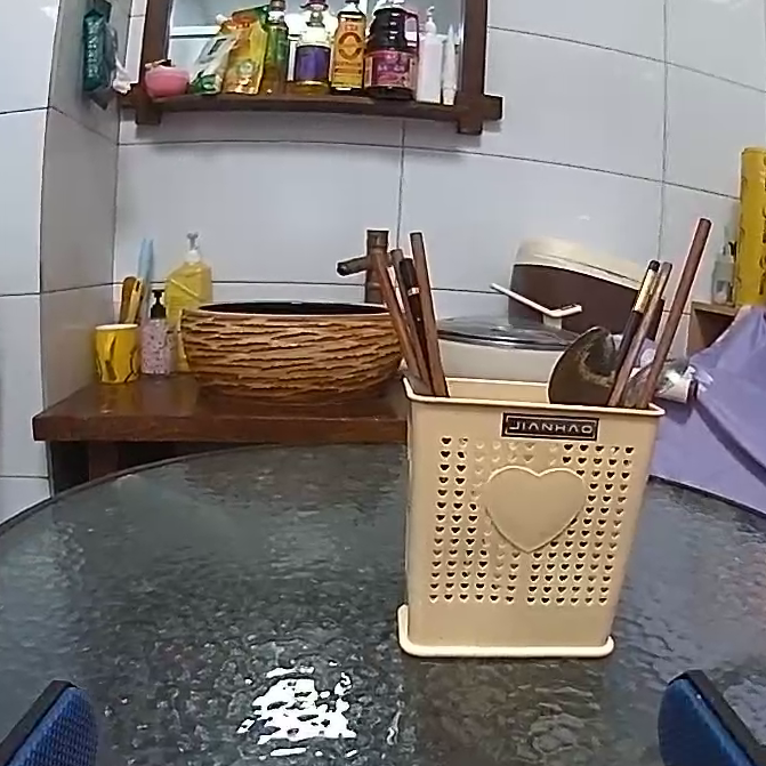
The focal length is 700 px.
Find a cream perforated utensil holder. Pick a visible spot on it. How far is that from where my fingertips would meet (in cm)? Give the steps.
Where the fingertips would meet: at (378, 662), depth: about 13.1 cm
Cream perforated utensil holder: at (524, 492), depth: about 37.2 cm
Forward = object depth - fingertip depth = 37.2 - 13.1 = 24.1 cm
Right of the fingertips: about 7.8 cm
Down from the fingertips: about -2.8 cm
Straight-line distance = sqrt(forward^2 + right^2 + down^2) = sqrt(24.1^2 + 7.8^2 + (-2.8)^2) = 25.5 cm
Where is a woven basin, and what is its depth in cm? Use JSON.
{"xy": [257, 348], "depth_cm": 100.7}
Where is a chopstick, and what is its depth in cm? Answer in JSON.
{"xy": [688, 276], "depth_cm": 37.0}
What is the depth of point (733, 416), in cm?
97.6
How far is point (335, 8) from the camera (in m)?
1.180
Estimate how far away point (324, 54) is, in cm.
117.2
